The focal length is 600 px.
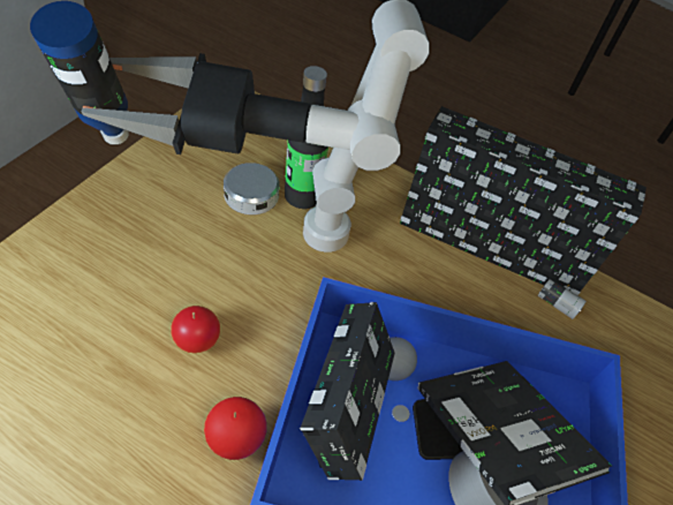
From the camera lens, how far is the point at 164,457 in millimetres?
700

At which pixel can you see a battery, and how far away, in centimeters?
[561, 298], 87.4 centimeters

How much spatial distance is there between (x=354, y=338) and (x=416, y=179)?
1.019 ft

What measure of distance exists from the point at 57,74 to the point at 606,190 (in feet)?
2.156

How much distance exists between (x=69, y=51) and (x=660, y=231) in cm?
189.7

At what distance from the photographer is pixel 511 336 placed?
2.558 feet

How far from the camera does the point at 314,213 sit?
0.910m

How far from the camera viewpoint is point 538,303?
0.899 meters

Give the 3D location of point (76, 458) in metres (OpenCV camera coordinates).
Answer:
(-0.295, 0.234, 0.689)

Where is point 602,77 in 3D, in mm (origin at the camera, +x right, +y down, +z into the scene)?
(1083, -712, 2452)

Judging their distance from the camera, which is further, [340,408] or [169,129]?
[169,129]

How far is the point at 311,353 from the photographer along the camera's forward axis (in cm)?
80.2

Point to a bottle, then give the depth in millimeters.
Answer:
[80,62], 606 millimeters

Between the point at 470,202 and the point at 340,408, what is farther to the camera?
the point at 470,202

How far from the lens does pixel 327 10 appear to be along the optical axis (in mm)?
2500

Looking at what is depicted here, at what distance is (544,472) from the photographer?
0.615 m

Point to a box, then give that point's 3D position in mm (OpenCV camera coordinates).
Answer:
(518, 202), at (252, -69, 831)

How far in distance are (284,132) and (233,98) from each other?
0.204 feet

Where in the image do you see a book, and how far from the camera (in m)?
(512, 432), 0.665 m

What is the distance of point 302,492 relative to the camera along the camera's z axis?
2.261 feet
